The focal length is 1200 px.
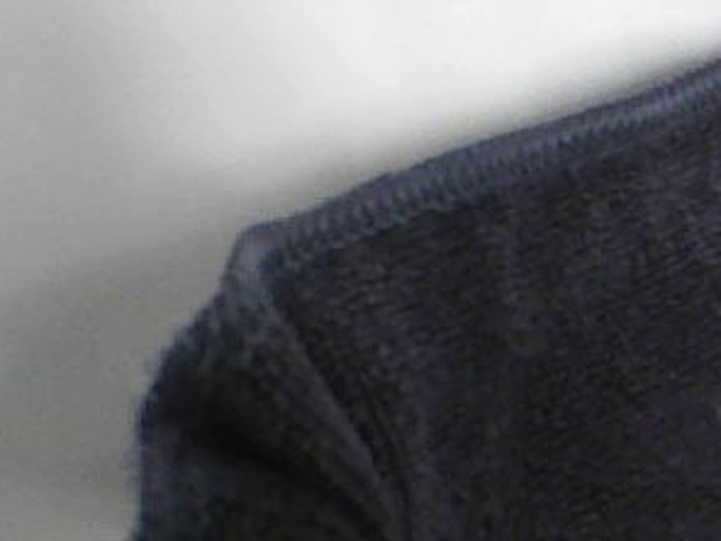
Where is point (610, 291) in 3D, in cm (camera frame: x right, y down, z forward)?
(3.5, 0.3, 17.0)

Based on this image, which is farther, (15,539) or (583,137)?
(583,137)

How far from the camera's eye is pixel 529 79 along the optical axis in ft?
0.539

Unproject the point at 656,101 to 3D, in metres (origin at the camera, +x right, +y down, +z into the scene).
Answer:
(0.042, -0.024, 0.171)

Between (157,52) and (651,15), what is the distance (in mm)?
70

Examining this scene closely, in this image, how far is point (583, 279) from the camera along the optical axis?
16.8 centimetres

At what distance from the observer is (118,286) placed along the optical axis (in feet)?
0.475

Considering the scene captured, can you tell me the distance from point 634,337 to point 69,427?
0.080 m

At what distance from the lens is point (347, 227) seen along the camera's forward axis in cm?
15.0

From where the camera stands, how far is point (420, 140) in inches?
6.24

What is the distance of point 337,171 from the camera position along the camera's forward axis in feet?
0.507

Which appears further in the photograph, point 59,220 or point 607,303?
point 607,303

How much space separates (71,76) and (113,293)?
1.03 inches

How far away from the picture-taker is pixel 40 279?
0.466 feet

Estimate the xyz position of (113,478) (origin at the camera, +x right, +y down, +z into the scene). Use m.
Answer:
(-0.030, 0.025, 0.143)

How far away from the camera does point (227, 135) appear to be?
0.150 metres

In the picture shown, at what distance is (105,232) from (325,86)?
0.034 meters

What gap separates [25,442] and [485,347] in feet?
0.196

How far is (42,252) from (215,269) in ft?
0.068

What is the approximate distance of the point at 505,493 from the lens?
16.0 centimetres
